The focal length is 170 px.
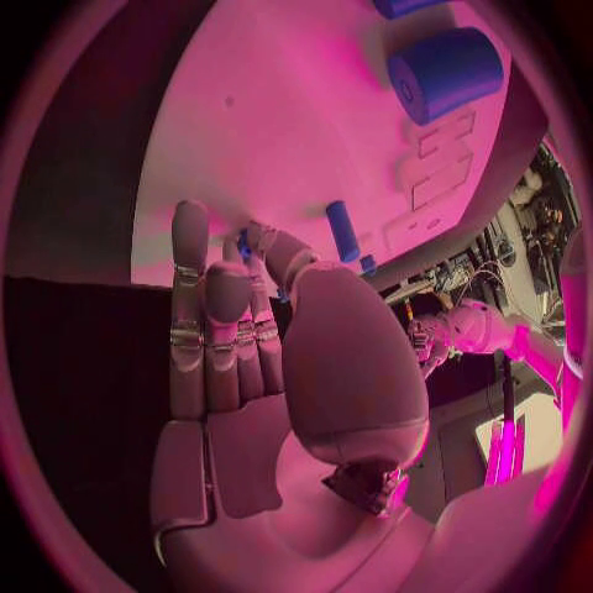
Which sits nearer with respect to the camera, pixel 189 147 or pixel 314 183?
pixel 189 147

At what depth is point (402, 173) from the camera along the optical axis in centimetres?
11.3

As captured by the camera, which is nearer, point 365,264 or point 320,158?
point 320,158

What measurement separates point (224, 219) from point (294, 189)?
56mm

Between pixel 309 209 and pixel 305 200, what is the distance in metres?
0.01

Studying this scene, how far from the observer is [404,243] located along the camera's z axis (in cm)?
25.2

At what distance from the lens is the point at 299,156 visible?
0.292ft

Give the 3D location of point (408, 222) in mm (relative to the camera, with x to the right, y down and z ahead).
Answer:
(153, -78, 182)

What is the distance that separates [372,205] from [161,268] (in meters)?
0.22

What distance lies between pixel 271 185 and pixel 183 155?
0.192 feet

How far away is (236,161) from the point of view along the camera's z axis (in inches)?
3.22

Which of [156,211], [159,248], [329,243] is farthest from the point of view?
[329,243]

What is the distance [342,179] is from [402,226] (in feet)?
0.43

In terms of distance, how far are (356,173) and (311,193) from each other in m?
0.04

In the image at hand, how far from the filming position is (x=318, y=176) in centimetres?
10.6

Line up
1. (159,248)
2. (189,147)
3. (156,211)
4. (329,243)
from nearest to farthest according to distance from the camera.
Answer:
1. (189,147)
2. (156,211)
3. (159,248)
4. (329,243)

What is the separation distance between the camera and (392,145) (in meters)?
0.09

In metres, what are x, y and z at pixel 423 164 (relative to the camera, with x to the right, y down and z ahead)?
(0.116, -0.094, 0.104)

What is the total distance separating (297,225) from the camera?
0.15m

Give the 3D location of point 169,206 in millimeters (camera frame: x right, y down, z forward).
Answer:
(-83, -48, 88)

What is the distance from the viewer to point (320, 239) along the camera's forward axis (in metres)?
0.18

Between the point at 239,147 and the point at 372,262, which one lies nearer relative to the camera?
the point at 239,147

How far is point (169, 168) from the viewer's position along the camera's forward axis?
0.07m
